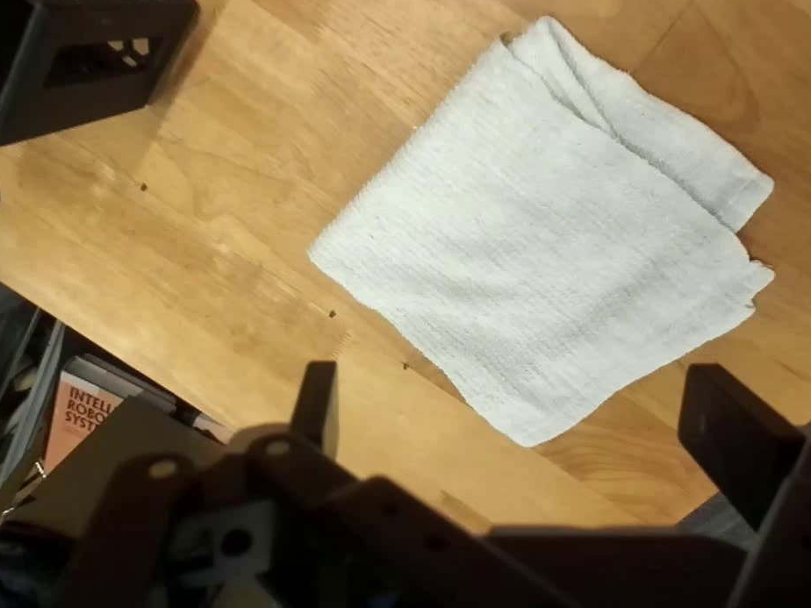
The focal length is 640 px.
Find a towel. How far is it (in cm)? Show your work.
Position in the image: (546, 248)
Edges: (446, 373), (682, 111)
Apparent size = √((682 − 446)² + (373 − 111)²) = 353 px
True size ≈ 22.4 cm
Distance from the camera = focal length × true size / apparent size = 640 × 22.4 / 353 = 40.6 cm
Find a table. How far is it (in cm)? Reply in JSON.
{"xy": [239, 196], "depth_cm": 44.0}
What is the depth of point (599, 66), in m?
0.357
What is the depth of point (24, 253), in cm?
50.2
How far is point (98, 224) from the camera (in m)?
0.475
